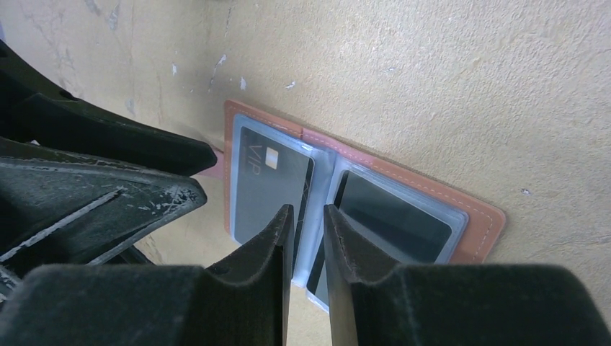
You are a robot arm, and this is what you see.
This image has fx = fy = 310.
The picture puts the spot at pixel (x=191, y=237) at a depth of 28cm.
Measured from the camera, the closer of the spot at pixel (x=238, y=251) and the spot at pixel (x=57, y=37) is the spot at pixel (x=238, y=251).
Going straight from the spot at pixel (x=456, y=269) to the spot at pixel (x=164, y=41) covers 25cm.
